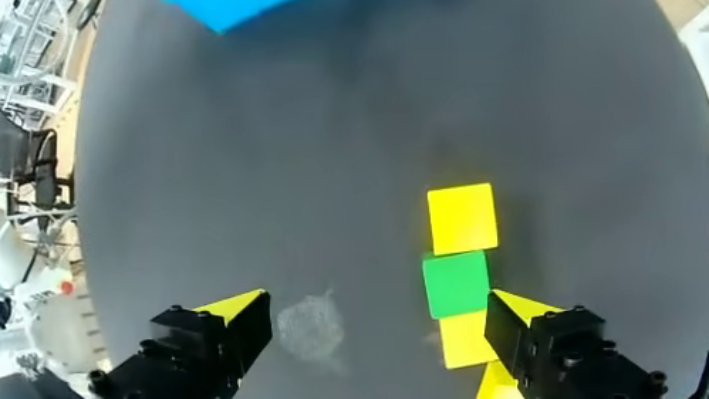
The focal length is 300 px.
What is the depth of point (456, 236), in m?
0.129
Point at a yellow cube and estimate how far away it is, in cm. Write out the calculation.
Pixel: (461, 219)
Edges: (430, 223), (495, 214)
Apparent size = sqrt((495 - 430)^2 + (223 - 214)^2) = 66 px
Actual size ≈ 2.9 cm
Depth = focal length * actual size / apparent size = 300 * 2.9 / 66 = 13.2 cm
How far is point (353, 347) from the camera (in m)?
0.162
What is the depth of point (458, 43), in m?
0.160
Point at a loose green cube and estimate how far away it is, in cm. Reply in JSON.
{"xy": [456, 283], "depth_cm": 12.7}
